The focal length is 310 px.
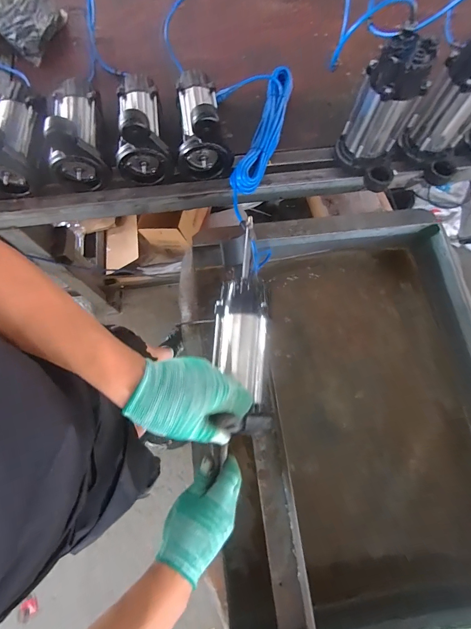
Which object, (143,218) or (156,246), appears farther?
(156,246)

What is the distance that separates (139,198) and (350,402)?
0.67 meters

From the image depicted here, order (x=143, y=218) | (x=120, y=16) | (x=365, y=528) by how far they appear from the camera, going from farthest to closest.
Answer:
(x=143, y=218), (x=120, y=16), (x=365, y=528)

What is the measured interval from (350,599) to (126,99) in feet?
3.53

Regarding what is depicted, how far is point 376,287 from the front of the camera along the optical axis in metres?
0.75

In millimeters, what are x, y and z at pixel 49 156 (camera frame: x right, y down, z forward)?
(-361, -307, 575)

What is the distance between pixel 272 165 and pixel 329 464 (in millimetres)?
693

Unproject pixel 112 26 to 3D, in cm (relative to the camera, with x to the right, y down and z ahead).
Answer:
(-33.8, -78.7, 80.6)

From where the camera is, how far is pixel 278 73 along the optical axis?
0.73m

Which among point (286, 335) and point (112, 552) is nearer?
point (286, 335)

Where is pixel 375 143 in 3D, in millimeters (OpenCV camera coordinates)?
(294, -364, 655)

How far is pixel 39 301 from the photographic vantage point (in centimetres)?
29.2

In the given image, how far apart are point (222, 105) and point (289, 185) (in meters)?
0.27

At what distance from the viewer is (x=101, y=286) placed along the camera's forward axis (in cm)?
122.7

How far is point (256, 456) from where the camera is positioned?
552 millimetres

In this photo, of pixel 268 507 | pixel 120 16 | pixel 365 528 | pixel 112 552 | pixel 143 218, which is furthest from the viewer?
pixel 112 552

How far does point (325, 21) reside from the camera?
2.676 ft

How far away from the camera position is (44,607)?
1.11m

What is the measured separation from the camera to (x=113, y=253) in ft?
4.25

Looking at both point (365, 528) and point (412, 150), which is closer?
point (365, 528)

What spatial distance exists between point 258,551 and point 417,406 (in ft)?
1.50

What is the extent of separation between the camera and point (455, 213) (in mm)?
1347

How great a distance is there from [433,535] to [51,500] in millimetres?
660
